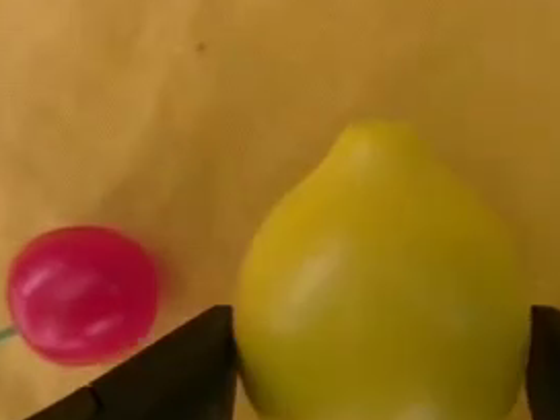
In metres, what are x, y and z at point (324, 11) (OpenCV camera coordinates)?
(0.008, -0.033, 0.112)

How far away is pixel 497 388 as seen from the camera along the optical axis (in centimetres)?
9.2

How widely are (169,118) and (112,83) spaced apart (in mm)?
12

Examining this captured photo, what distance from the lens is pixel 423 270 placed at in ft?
0.288

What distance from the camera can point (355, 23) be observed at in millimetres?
111

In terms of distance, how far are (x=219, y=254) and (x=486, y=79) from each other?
0.056m

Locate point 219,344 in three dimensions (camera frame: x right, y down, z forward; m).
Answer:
(-0.008, 0.018, 0.091)

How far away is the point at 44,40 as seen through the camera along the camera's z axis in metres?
0.124

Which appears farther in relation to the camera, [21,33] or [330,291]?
[21,33]

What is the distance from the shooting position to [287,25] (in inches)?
4.49

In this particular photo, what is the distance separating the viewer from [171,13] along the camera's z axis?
0.118 metres

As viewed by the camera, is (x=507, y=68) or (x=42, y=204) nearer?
(x=507, y=68)

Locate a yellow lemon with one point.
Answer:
[377,318]

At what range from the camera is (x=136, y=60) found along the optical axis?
0.396ft

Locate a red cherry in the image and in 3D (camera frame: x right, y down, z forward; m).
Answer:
[83,291], at (-0.032, 0.014, 0.113)

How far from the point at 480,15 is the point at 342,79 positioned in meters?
0.025

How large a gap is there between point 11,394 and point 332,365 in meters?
0.077

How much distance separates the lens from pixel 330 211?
0.305 ft
